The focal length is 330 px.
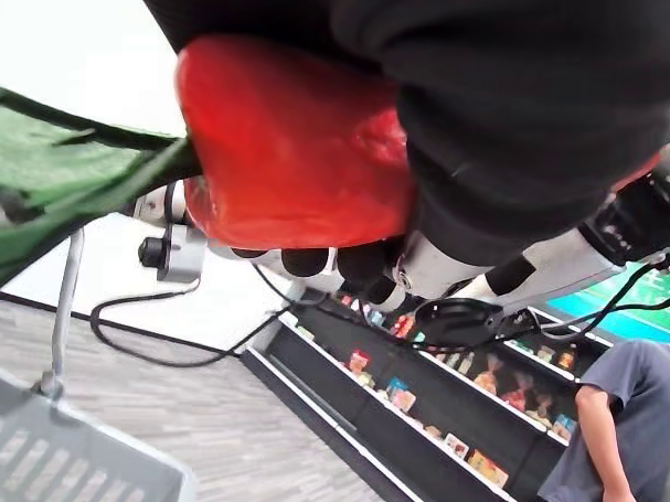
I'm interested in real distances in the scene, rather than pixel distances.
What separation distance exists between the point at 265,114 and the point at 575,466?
1.34 metres

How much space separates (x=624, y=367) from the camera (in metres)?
1.00

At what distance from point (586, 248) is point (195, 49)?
0.921 feet

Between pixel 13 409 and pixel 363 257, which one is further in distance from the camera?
pixel 13 409

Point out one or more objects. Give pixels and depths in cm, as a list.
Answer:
- carrot [290, 145]: 8.0 cm
- person [619, 431]: 95.9 cm

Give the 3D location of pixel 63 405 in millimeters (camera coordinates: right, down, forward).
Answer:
(-199, 114, 245)

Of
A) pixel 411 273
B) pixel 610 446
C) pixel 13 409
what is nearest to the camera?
pixel 411 273

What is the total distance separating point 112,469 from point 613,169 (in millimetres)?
345

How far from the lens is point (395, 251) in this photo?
11.9 centimetres

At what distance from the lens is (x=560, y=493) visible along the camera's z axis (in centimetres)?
95.1

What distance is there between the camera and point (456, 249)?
0.08 meters

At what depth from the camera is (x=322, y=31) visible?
0.07 meters

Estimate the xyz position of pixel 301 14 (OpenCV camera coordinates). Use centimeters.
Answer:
(-0.7, -4.7, 6.9)

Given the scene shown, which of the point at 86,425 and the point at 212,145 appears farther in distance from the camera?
the point at 86,425

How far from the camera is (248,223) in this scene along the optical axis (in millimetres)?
88

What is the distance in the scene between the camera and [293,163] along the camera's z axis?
0.267 feet

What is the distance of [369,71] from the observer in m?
0.09
